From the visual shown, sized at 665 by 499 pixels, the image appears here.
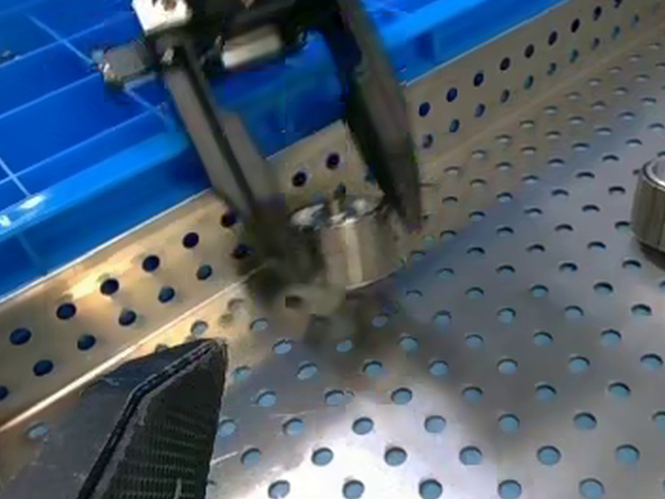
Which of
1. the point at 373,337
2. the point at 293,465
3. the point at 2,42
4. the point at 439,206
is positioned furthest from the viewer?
the point at 2,42

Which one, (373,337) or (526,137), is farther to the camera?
(526,137)

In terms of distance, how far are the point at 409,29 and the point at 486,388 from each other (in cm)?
13.6

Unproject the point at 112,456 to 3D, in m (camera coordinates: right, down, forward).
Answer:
(-0.020, 0.019, 0.069)

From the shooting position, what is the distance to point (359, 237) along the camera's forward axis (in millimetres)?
226

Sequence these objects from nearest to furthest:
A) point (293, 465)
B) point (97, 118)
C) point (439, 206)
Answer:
point (293, 465)
point (439, 206)
point (97, 118)

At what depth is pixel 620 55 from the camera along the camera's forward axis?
0.347 metres

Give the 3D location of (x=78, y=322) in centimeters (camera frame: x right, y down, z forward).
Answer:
(-7.9, 2.3, 23.6)

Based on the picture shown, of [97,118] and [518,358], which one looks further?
[97,118]

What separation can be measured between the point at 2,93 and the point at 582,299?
0.284 metres

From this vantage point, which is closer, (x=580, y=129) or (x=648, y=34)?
(x=580, y=129)

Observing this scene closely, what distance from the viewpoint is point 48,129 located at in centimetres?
32.5

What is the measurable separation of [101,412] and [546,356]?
0.561ft

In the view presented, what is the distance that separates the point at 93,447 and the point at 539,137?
0.271 meters

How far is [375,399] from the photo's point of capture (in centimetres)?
22.1

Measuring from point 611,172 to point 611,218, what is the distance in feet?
0.093

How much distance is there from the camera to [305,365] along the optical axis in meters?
0.238

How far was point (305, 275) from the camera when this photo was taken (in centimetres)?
24.2

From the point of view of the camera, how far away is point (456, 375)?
222 mm

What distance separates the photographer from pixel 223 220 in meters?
0.257

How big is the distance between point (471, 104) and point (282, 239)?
0.388 feet

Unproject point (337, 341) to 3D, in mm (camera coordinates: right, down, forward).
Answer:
(1, 30, 242)

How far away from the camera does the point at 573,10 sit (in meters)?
0.316
